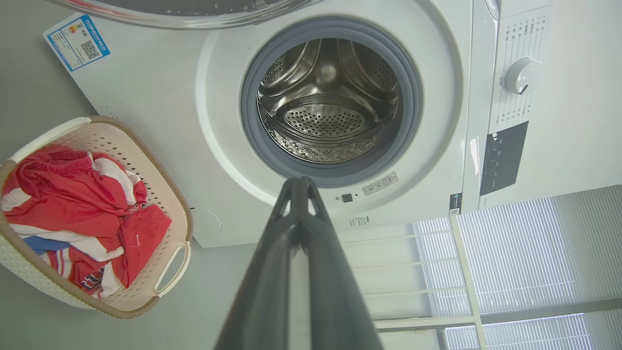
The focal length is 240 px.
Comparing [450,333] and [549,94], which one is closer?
[549,94]

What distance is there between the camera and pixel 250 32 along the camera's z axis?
387 mm

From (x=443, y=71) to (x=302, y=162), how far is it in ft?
1.080

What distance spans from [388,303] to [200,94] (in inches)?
77.80

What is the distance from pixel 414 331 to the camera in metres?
1.666

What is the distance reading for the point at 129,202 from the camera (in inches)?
17.63

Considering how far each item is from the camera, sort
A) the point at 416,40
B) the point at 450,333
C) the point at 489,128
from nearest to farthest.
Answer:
the point at 416,40 < the point at 489,128 < the point at 450,333

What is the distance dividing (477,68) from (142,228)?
2.238 feet

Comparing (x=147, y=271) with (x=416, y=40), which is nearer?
(x=416, y=40)

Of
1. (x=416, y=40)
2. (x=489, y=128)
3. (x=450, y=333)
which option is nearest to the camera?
(x=416, y=40)

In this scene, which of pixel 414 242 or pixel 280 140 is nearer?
pixel 280 140

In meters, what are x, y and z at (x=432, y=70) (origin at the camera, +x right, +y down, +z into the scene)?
(0.207, -0.166, 0.395)

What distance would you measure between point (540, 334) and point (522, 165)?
1.735 metres

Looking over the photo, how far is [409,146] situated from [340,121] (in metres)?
0.366

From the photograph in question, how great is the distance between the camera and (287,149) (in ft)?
1.804

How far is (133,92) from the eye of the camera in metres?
0.442

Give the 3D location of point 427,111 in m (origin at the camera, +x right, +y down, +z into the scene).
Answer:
(0.218, -0.106, 0.434)

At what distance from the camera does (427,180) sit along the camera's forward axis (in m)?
0.504

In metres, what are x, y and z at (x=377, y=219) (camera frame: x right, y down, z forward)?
(0.166, 0.124, 0.576)

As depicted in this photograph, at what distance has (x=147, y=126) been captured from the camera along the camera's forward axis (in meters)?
0.482

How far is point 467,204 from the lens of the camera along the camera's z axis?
0.540m

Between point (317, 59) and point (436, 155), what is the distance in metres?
0.478

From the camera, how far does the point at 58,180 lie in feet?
1.137
